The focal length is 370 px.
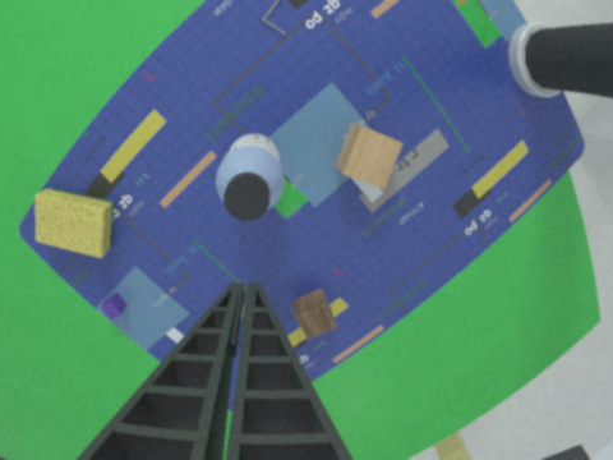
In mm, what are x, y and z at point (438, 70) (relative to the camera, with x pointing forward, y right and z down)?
(352, 143, -168)

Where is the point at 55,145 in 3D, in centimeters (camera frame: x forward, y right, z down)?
(33.4, -27.6, -9.5)

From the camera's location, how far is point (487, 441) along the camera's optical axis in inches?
79.56

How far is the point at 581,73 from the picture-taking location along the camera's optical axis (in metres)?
0.255

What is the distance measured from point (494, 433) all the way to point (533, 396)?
1.188 feet

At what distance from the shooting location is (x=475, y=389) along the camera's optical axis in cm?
53.8

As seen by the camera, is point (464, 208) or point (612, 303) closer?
point (464, 208)

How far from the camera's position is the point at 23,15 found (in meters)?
0.273

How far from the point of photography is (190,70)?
327 millimetres

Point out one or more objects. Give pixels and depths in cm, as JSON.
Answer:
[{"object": "bottle", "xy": [250, 187], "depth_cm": 22.8}, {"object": "sponge", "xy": [74, 221], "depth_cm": 33.6}, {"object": "block", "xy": [368, 156], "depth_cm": 33.7}]

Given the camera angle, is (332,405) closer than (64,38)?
No

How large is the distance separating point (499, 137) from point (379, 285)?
23.0cm

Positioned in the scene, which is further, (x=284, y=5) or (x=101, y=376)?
(x=101, y=376)

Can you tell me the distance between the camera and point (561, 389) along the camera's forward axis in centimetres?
193.8

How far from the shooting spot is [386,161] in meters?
0.341

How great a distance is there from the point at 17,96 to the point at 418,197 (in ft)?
1.557

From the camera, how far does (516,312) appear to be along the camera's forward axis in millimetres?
486

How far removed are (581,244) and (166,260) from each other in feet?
1.925
